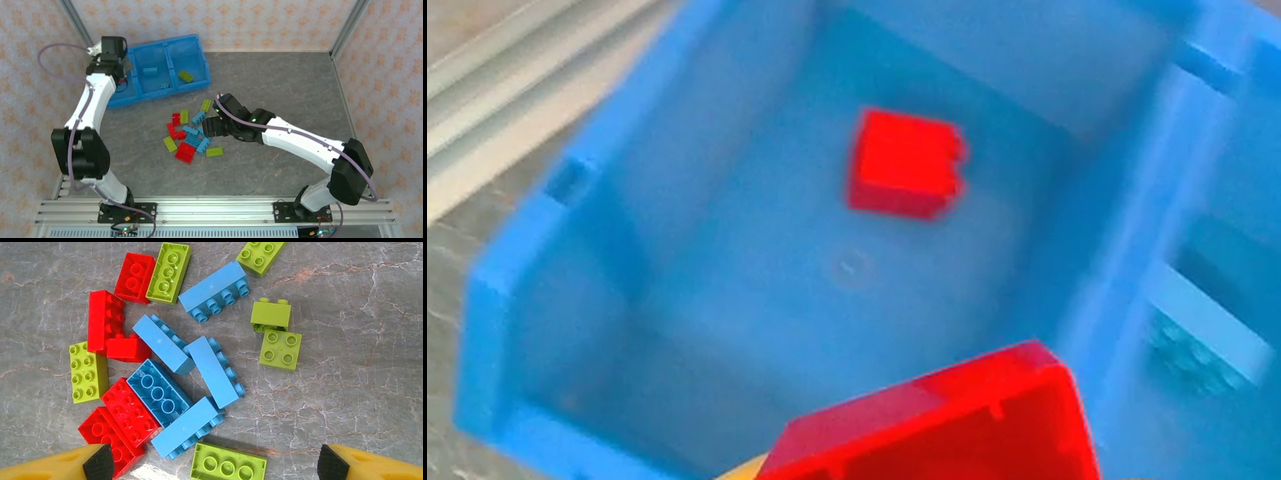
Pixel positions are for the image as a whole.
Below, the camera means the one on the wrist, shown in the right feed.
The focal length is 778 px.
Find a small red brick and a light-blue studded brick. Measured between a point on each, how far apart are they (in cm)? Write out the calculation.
Small red brick: at (905, 162), depth ≈ 30.5 cm
Light-blue studded brick: at (1210, 337), depth ≈ 31.6 cm
Offset in the image plane ≈ 14.2 cm
Depth offset = 31.6 − 30.5 = 1.1 cm
Total distance = √(offset in the image plane² + depth offset²) = √(14.2² + 1.1²) = 14.2 cm
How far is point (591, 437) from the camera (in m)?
0.228
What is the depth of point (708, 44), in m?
0.227
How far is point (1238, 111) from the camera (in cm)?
30.4
